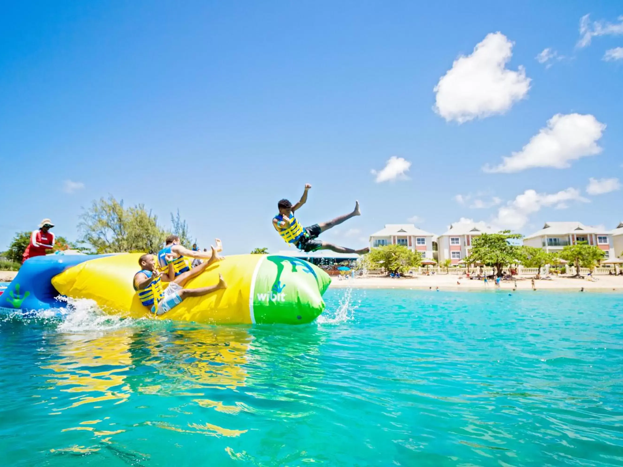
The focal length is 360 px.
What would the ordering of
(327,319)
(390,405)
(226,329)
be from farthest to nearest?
1. (327,319)
2. (226,329)
3. (390,405)

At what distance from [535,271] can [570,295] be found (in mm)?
22387

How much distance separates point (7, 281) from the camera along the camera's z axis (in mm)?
28071

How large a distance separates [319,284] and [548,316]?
8160 millimetres

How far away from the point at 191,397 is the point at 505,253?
38735 mm

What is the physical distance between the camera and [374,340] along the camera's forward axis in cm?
640

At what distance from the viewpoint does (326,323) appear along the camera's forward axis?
8.27 meters

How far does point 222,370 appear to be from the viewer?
4.38 m

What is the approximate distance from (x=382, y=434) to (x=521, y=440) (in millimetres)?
1027

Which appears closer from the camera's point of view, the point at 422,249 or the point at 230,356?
the point at 230,356

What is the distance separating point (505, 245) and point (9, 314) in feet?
130

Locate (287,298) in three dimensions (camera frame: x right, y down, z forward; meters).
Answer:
(-0.46, 1.24, 6.80)

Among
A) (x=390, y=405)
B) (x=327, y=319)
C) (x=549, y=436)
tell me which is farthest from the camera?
(x=327, y=319)

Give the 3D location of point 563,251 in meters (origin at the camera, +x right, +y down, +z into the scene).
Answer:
(28.15, 2.05, 39.09)

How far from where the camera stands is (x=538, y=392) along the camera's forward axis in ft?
12.0

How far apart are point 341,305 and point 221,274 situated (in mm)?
6882

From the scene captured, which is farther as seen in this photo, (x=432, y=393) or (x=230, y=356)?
(x=230, y=356)

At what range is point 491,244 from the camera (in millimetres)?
37480

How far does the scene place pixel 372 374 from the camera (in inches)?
168

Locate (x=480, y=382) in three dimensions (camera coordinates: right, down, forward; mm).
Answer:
(1917, 1692, 3991)

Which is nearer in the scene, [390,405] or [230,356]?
[390,405]

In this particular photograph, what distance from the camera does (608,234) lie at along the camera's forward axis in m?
59.5

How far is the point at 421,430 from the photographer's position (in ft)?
9.13
